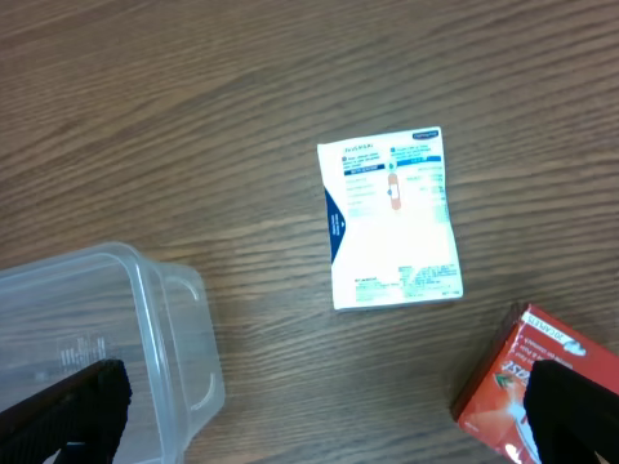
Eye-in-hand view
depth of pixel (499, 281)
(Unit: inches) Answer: Roughly 11.1 inches.
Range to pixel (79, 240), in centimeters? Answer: It's roughly 34.5 centimeters from the lens.
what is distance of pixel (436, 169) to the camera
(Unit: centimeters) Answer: Roughly 25.6 centimeters from the viewpoint.
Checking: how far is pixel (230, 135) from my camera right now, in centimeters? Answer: I'd say 32.9 centimeters.
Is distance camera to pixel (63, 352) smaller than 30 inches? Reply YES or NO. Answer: YES
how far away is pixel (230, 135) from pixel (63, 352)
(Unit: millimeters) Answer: Just about 218 millimeters.
